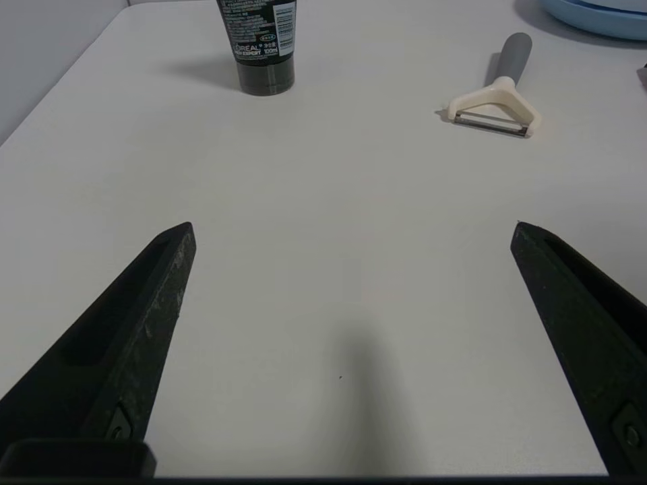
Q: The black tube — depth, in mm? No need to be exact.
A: 316 mm from the camera.
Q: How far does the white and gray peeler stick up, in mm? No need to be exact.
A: Its top is 20 mm up.
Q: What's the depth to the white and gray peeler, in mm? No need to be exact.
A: Roughly 347 mm.
